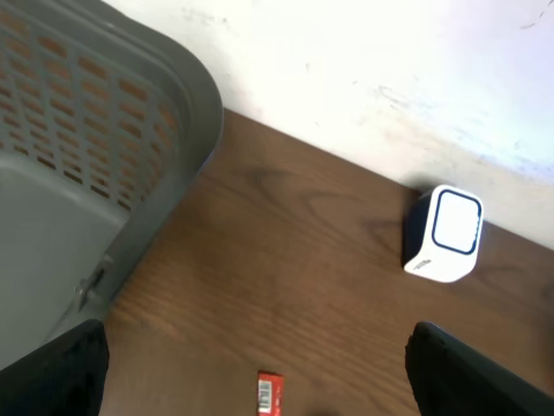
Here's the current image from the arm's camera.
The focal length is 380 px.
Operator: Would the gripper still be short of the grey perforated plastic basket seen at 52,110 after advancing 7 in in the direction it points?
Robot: Yes
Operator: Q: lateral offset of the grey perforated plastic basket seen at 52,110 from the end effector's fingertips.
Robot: Left 20.5 cm
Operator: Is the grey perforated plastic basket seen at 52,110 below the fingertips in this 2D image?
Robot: No
